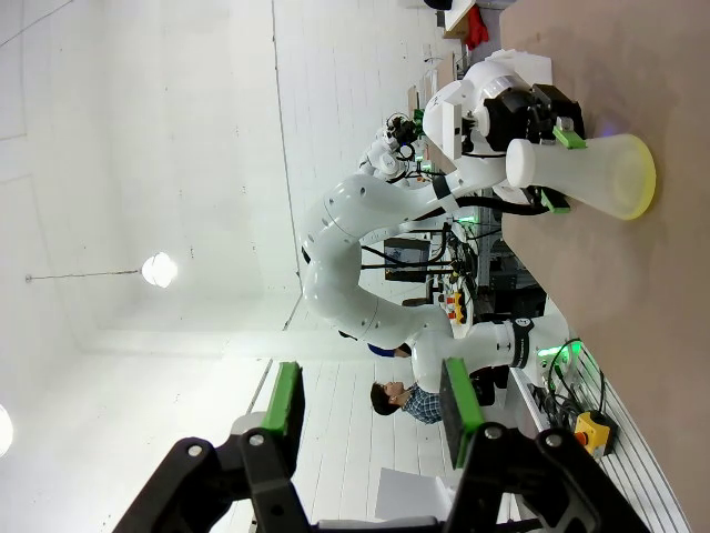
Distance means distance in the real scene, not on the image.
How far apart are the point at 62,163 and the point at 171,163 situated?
50.85 inches

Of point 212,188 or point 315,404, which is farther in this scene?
point 212,188

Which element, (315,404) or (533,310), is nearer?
(533,310)

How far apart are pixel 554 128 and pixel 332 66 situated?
413.7 cm

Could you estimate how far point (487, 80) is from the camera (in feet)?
1.664

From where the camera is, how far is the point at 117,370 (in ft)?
10.514

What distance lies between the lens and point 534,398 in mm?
1039

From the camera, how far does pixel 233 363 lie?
3375mm

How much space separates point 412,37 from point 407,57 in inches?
9.68

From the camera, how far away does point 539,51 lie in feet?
2.039

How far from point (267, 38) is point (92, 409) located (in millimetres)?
4007

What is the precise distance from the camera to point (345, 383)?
3.079 m

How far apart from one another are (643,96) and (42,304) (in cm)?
448.0

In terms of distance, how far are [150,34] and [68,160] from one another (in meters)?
1.685

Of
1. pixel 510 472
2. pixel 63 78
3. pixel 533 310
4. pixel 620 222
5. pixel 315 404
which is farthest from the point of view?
pixel 63 78

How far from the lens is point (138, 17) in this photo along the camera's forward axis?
11.254 feet

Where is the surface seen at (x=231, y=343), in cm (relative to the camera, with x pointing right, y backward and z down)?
(-122.2, -370.3, 67.3)

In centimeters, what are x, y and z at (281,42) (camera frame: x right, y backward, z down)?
(-82.3, -376.5, -249.6)

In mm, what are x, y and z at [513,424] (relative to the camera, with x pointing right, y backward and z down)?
(497, -1151, 481)

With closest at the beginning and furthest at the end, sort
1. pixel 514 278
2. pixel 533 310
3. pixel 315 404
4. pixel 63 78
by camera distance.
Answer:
pixel 514 278
pixel 533 310
pixel 315 404
pixel 63 78

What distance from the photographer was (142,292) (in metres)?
4.737

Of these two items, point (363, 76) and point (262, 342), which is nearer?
point (262, 342)

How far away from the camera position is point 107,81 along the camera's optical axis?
3.655 m
